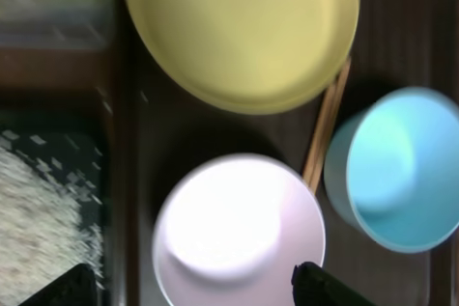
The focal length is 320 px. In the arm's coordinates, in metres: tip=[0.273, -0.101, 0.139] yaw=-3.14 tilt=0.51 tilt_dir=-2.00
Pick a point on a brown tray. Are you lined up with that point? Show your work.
Brown tray: at (404, 50)
Going straight down, the gripper lands at: (146, 213)
Gap right in the image: about 0.234 m
Gap up in the image: about 0.147 m
Image right, in the arm's axes = (cos(yaw), sin(yaw)) = (cos(-3.14), sin(-3.14)) = (-1.000, -0.002)
Image up, in the arm's axes = (-sin(yaw), cos(yaw)) = (0.002, -1.000)
Move = gap right * image right + gap up * image up = 0.234 * (-1.000, -0.002) + 0.147 * (0.002, -1.000) = (-0.234, -0.147) m
Target = tip + move = (0.273, -0.101) + (-0.234, -0.147) = (0.039, -0.248) m
Distance to move = sqrt((-0.234)^2 + (-0.147)^2) = 0.276 m
Lined up (within 0.02 m)? 0.276 >= 0.02, so no
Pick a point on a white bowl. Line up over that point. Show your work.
White bowl: at (241, 231)
Going straight down, the gripper lands at: (146, 213)
Gap right in the image: about 0.076 m
Gap up in the image: about -0.015 m
Image right, in the arm's axes = (cos(yaw), sin(yaw)) = (cos(-3.14), sin(-3.14)) = (-1.000, -0.002)
Image up, in the arm's axes = (-sin(yaw), cos(yaw)) = (0.002, -1.000)
Move = gap right * image right + gap up * image up = 0.076 * (-1.000, -0.002) + (-0.015) * (0.002, -1.000) = (-0.076, 0.015) m
Target = tip + move = (0.273, -0.101) + (-0.076, 0.015) = (0.197, -0.086) m
Distance to move = sqrt((-0.076)^2 + 0.015^2) = 0.077 m
Lined up before the move (within 0.02 m)? 0.077 >= 0.02, so no
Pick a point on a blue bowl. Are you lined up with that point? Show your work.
Blue bowl: at (401, 168)
Going straight down, the gripper lands at: (146, 213)
Gap right in the image: about 0.225 m
Gap up in the image: about 0.038 m
Image right, in the arm's axes = (cos(yaw), sin(yaw)) = (cos(-3.14), sin(-3.14)) = (-1.000, -0.002)
Image up, in the arm's axes = (-sin(yaw), cos(yaw)) = (0.002, -1.000)
Move = gap right * image right + gap up * image up = 0.225 * (-1.000, -0.002) + 0.038 * (0.002, -1.000) = (-0.225, -0.038) m
Target = tip + move = (0.273, -0.101) + (-0.225, -0.038) = (0.048, -0.139) m
Distance to move = sqrt((-0.225)^2 + (-0.038)^2) = 0.228 m
Lined up (within 0.02 m)? 0.228 >= 0.02, so no
